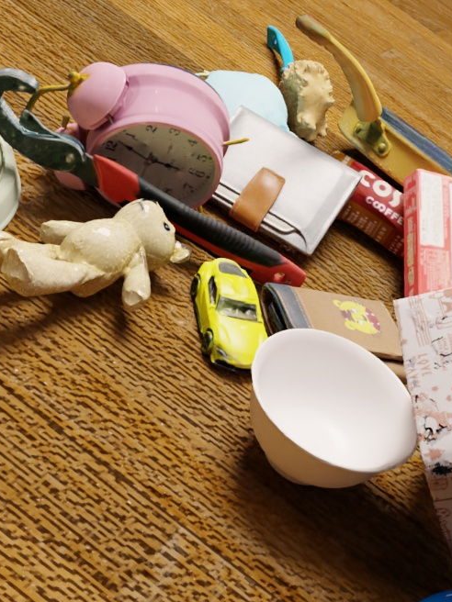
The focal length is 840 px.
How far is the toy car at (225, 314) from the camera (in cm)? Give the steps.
Opposite edges: (218, 257), (243, 371)
Real size across the view ≈ 8.6 cm
Apparent size = √((243 − 218)² + (371 − 257)²) = 117 px
Distance from the camera = focal length × real size / apparent size = 840 × 8.6 / 117 = 61.7 cm
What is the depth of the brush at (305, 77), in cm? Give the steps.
Opposite edges: (277, 29), (306, 141)
Real size across the view ≈ 13.0 cm
Apparent size = √((306 − 277)² + (141 − 29)²) = 116 px
Distance from the camera = focal length × real size / apparent size = 840 × 13.0 / 116 = 94.1 cm
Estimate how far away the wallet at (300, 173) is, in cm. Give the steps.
Opposite edges: (230, 119), (352, 193)
Real size across the view ≈ 12.6 cm
Apparent size = √((352 − 230)² + (193 − 119)²) = 143 px
Distance from the camera = focal length × real size / apparent size = 840 × 12.6 / 143 = 74.0 cm
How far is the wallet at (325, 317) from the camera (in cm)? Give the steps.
Opposite edges: (260, 294), (401, 346)
Real size across the view ≈ 11.7 cm
Apparent size = √((401 − 260)² + (346 − 294)²) = 150 px
Distance from the camera = focal length × real size / apparent size = 840 × 11.7 / 150 = 65.5 cm
